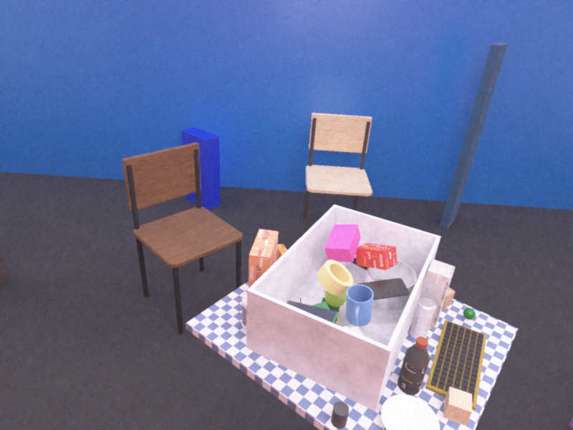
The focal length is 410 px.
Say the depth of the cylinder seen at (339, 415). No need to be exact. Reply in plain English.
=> It's roughly 1.0 m from the lens.
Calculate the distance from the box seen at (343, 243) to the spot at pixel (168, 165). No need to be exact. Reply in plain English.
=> About 1.2 m, straight-line.
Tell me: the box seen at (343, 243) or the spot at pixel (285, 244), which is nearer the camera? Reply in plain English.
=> That would be the box seen at (343, 243).
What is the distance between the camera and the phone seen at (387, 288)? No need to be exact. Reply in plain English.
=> I'd estimate 1.3 m.
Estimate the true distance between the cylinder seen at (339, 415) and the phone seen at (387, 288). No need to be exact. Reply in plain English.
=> I get 0.5 m.
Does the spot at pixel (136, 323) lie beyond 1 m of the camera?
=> yes
